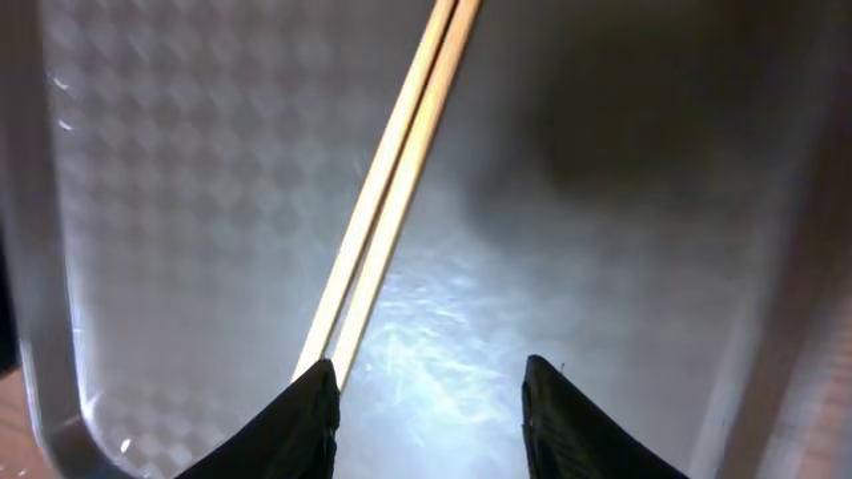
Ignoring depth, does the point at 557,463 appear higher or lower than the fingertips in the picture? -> The point at 557,463 is lower in the picture.
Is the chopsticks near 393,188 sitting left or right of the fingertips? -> Relative to the end effector, the chopsticks near 393,188 falls on the left.
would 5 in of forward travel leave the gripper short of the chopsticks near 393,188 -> No.
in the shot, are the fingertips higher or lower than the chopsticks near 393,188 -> The fingertips are lower in the shot.
